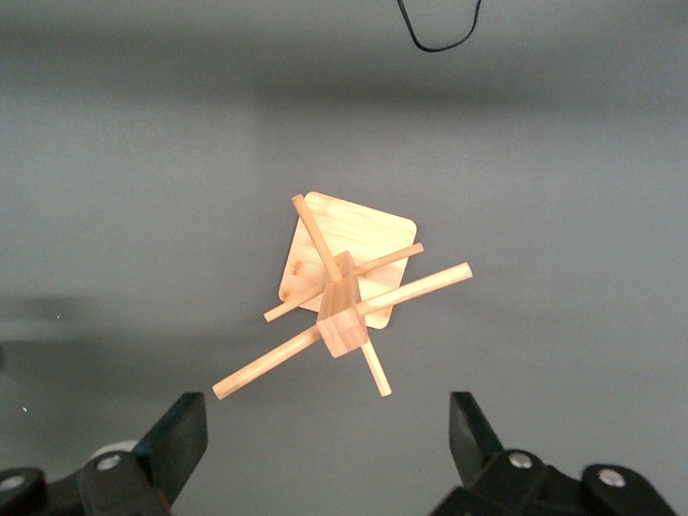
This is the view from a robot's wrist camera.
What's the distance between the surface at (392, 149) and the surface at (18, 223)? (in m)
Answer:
0.536 m.
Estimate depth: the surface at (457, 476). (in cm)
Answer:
63.3 cm.
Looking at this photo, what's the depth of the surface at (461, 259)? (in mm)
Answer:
593 mm.
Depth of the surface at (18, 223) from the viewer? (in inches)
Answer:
22.9 in.
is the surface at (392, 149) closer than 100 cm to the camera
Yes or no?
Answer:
Yes.
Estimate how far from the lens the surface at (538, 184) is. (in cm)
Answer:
58.0 cm.
